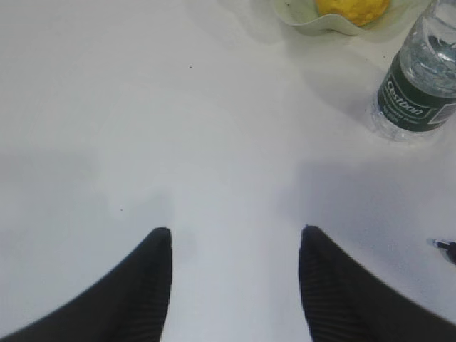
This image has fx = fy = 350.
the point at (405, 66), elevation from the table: 0.08 m
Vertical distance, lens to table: 0.30 m
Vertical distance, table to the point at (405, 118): 0.04 m
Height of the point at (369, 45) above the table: 0.00 m
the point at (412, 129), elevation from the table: 0.03 m
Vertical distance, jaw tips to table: 0.18 m
